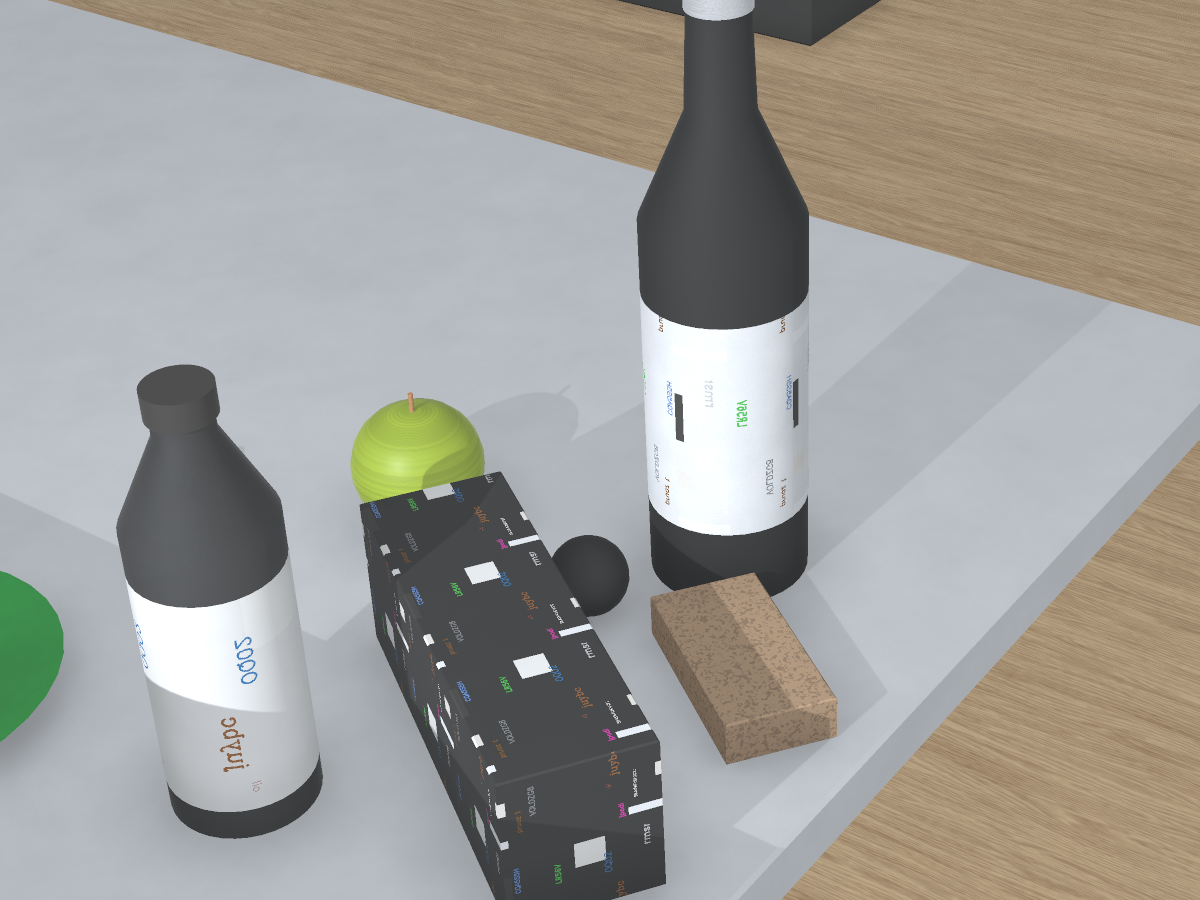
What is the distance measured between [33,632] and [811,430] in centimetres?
41.0

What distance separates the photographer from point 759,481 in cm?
103.3

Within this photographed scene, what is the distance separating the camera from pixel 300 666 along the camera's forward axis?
93.3 centimetres

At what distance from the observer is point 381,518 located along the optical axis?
3.305ft

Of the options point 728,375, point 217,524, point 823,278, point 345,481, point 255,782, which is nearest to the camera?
point 217,524

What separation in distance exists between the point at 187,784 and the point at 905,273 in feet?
1.89

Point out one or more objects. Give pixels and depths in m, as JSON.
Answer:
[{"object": "box", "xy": [514, 696], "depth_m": 0.899}]

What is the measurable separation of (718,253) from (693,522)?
14.3cm

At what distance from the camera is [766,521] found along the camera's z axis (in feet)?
3.44

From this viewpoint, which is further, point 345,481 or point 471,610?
point 345,481

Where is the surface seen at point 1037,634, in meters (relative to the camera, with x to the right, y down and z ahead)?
(0.416, 0.175, 2.152)

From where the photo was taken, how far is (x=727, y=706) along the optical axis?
0.97 m

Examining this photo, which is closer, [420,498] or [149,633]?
[149,633]

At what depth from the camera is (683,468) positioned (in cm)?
103.4

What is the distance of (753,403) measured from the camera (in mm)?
1009

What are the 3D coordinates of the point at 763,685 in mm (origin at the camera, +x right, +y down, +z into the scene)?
(71, 102, 982)

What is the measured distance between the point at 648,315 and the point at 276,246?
0.45 metres

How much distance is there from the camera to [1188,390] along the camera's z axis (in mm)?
1206
